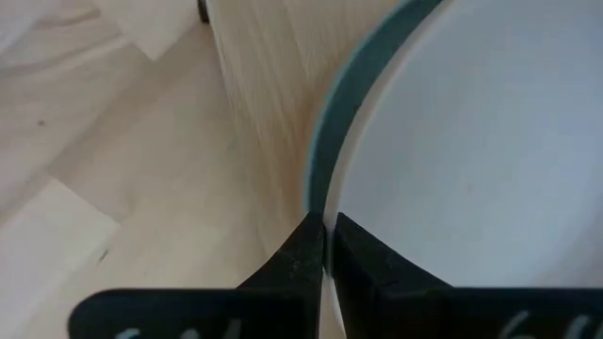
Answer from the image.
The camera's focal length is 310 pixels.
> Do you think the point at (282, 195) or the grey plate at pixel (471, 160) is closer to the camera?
The grey plate at pixel (471, 160) is closest.
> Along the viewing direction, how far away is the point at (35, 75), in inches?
About 5.8 inches.
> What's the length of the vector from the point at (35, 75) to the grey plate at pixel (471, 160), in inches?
Around 8.1 inches, point to point.
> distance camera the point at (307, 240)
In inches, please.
I'd estimate 3.2 inches.
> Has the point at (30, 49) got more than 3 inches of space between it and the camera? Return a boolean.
True
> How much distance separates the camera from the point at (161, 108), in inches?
About 6.5 inches from the camera.
